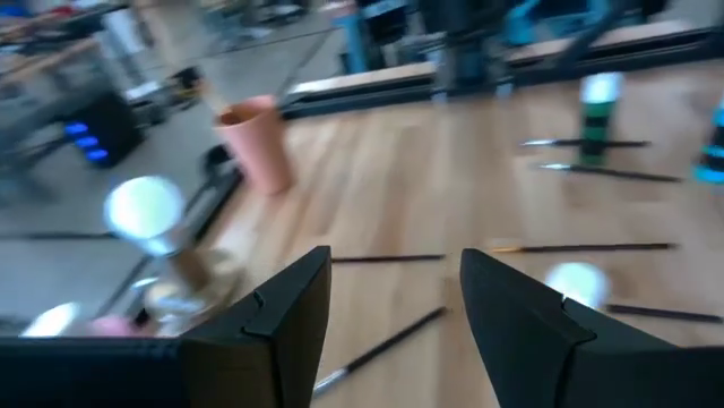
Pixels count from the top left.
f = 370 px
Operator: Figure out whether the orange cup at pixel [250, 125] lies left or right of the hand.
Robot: left
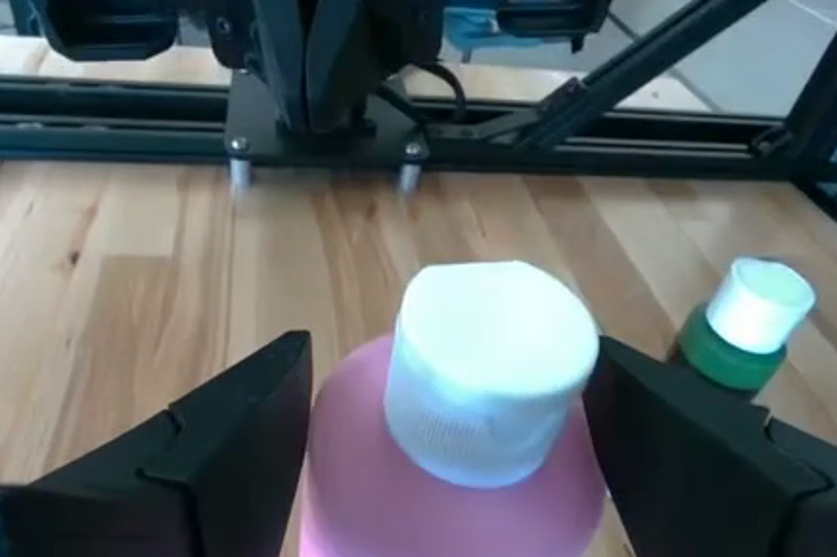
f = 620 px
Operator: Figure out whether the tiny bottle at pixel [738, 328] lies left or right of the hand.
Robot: right
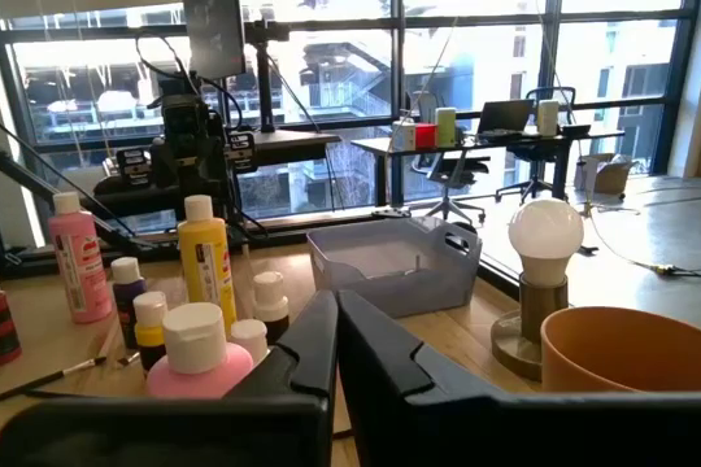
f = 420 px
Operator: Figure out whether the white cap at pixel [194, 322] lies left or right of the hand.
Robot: left
